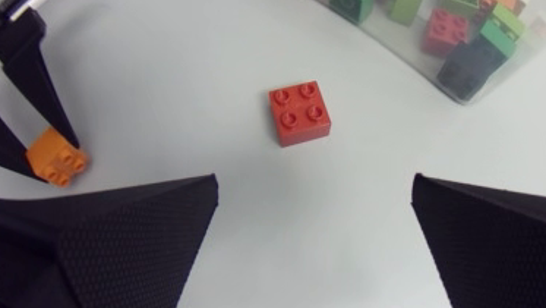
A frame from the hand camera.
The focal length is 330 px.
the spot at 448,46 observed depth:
18 centimetres
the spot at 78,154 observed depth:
19 centimetres
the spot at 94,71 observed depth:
24 centimetres
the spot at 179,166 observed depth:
21 centimetres
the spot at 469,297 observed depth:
7 centimetres
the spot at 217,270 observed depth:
19 centimetres
